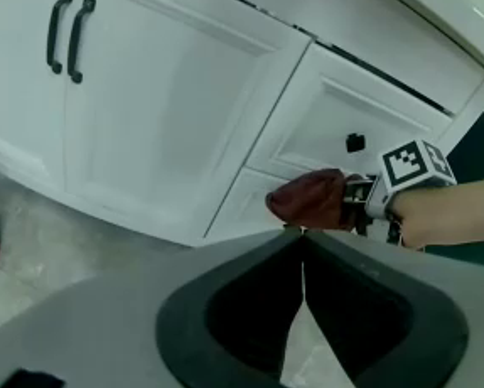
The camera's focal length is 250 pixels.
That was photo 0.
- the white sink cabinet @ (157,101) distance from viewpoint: 32 centimetres
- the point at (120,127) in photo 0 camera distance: 36 centimetres
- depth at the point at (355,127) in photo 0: 34 centimetres
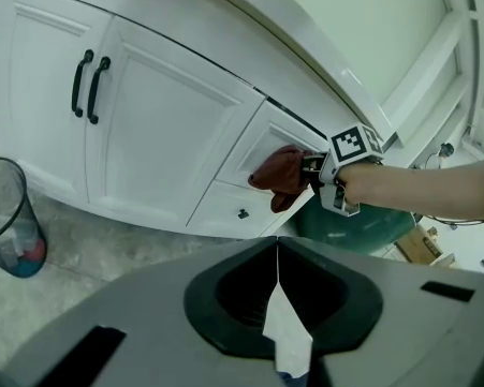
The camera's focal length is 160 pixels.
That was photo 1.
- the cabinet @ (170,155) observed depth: 31 centimetres
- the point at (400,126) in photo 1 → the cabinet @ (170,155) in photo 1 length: 195 centimetres
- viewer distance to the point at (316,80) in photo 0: 28 centimetres
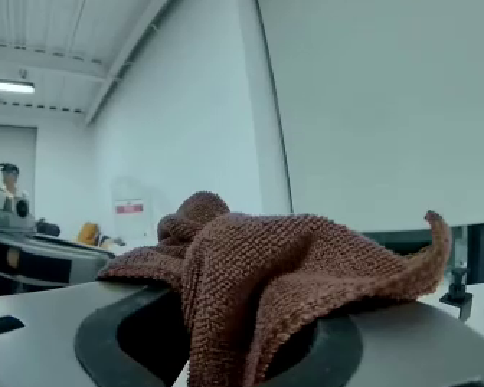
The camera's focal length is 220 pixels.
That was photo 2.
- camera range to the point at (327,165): 86 centimetres
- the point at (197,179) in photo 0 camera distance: 42 centimetres
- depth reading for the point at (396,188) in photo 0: 29 centimetres
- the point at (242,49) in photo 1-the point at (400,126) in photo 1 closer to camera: the point at (242,49) in photo 1
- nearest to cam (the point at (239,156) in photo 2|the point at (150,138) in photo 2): the point at (239,156) in photo 2
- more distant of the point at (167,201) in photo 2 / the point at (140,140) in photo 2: the point at (140,140) in photo 2
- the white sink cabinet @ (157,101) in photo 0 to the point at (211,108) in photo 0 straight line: 7 centimetres
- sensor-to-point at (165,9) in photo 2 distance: 136 centimetres
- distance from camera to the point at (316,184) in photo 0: 40 centimetres
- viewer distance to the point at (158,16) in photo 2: 141 centimetres
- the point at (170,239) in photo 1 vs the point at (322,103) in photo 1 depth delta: 36 centimetres
